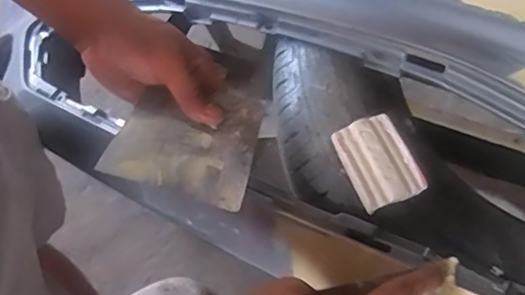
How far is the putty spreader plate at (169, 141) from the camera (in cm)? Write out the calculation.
Opposite edges: (99, 159), (242, 202)
Real span ~ 11.4 cm
Apparent span = sqrt((242 - 99)**2 + (202 - 159)**2) = 149 px
Focal length ~ 560 px
Depth = focal length * real span / apparent span = 560 * 11.4 / 149 = 42.8 cm
